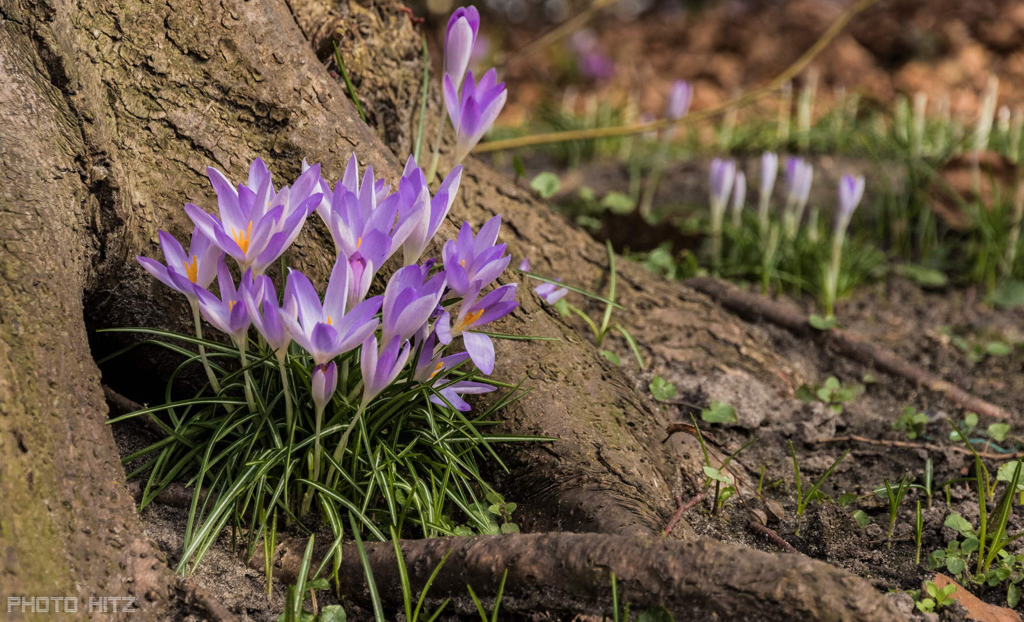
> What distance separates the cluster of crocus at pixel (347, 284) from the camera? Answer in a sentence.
The camera's distance to the cluster of crocus at pixel (347, 284) comes out to 12.6 inches.
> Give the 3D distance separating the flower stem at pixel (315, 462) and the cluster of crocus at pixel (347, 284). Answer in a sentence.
The distance of the flower stem at pixel (315, 462) from the cluster of crocus at pixel (347, 284) is about 2.8 inches.
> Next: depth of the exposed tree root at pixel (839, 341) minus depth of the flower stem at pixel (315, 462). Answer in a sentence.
Behind the flower stem at pixel (315, 462), at a greater camera distance, sits the exposed tree root at pixel (839, 341), by 9.7 inches.
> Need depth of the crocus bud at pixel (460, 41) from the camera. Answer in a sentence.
From the lens, the crocus bud at pixel (460, 41) is about 15.3 inches away.
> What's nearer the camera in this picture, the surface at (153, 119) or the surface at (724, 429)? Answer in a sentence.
Between the surface at (724, 429) and the surface at (153, 119), the nearer to the camera turns out to be the surface at (153, 119).
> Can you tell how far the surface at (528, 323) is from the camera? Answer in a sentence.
The image puts the surface at (528, 323) at a depth of 16.5 inches.
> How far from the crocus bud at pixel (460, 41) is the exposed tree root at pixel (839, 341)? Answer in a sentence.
Between the exposed tree root at pixel (839, 341) and the crocus bud at pixel (460, 41), the distance is 12.8 inches.
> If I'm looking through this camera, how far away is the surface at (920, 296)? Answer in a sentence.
In camera coordinates, the surface at (920, 296) has a depth of 29.4 inches.
